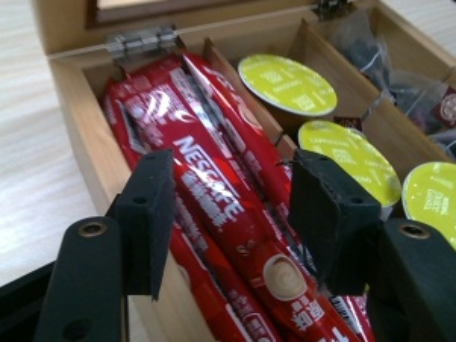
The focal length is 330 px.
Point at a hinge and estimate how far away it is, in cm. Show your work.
Location: (153, 40)
Edge pixels: (107, 49), (176, 34)
Size in pixels = sqrt((176 - 107)^2 + (49 - 34)^2) = 71 px
Real size: about 3.7 cm
Distance from the camera = focal length * real size / size in pixels = 330 * 3.7 / 71 = 17.2 cm
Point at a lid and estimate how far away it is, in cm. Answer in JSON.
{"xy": [455, 200], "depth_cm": 13.1}
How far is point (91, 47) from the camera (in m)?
0.16
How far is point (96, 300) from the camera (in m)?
0.05
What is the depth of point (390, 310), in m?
0.07
